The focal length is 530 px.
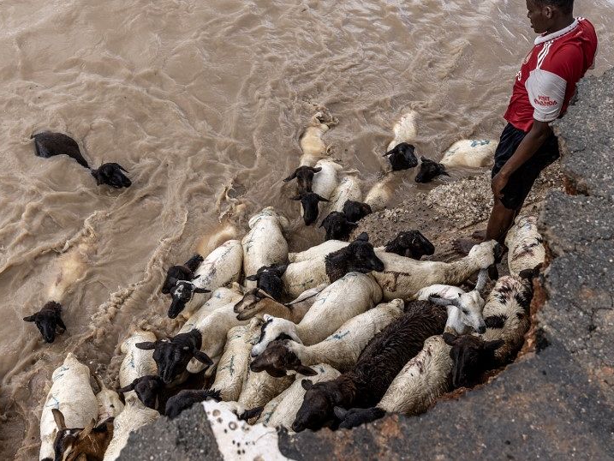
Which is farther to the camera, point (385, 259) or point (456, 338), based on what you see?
point (385, 259)

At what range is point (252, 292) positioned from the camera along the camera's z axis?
5.15 meters

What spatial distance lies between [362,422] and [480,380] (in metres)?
1.00

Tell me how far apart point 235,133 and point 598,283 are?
5.69 meters

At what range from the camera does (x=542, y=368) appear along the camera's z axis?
2.83 metres

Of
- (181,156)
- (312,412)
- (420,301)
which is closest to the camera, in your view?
(312,412)

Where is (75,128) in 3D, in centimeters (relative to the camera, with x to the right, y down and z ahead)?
(-324, -143, 766)

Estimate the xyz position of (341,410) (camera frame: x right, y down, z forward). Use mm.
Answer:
(227, 1175, 3453)

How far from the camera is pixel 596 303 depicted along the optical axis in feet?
9.94

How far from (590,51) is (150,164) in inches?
215

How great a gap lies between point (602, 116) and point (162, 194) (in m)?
5.17

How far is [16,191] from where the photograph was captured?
22.6 ft

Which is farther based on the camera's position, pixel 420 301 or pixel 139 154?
pixel 139 154

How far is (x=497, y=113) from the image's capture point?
27.8 ft

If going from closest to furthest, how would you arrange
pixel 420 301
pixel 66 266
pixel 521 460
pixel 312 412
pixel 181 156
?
pixel 521 460, pixel 312 412, pixel 420 301, pixel 66 266, pixel 181 156

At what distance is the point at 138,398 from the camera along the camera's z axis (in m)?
4.65

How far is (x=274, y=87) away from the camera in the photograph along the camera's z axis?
27.7 feet

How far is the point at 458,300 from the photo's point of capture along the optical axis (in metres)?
4.81

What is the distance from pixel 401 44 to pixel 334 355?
6.74 m

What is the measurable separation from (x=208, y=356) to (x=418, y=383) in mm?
2109

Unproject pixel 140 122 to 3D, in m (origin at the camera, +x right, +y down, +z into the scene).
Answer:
(-2.41, -1.56, 7.84)

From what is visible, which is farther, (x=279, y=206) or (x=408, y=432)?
(x=279, y=206)

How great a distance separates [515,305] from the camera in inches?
186
